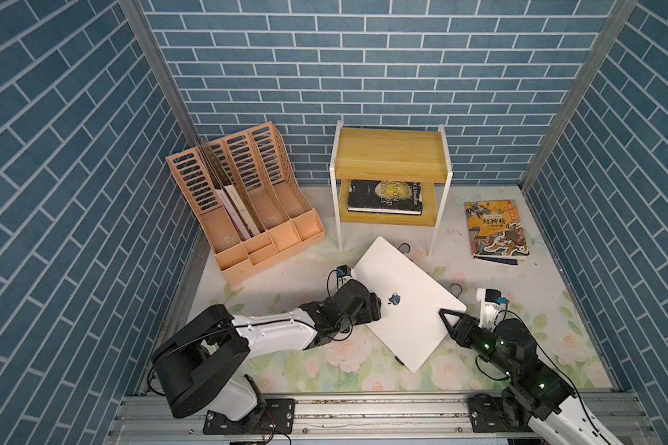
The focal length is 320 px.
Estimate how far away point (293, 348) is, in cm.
59.0
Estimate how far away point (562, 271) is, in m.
1.06
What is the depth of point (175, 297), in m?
0.99
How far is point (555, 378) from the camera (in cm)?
61.2
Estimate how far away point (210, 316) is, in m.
0.47
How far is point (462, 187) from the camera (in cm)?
124.9
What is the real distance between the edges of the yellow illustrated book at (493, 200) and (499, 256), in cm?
22.1
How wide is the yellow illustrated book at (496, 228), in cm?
17.1
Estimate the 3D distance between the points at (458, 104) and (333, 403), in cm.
91.0
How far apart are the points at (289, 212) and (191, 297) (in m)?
0.41
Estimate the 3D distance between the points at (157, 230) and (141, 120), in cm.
29.9
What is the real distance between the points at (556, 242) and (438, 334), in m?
0.59
